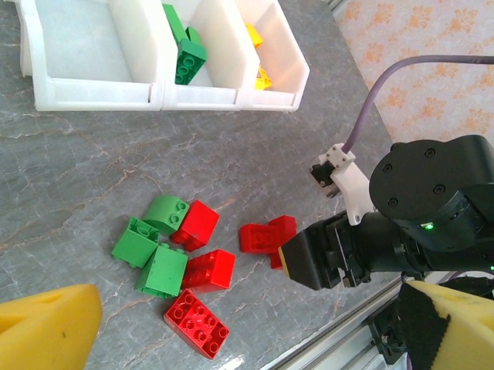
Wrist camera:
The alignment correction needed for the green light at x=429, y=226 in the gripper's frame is 11.1 cm to the right and 3.0 cm down.
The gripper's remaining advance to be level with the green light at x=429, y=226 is 8.7 cm.
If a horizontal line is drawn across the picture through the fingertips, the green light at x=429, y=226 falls above it.
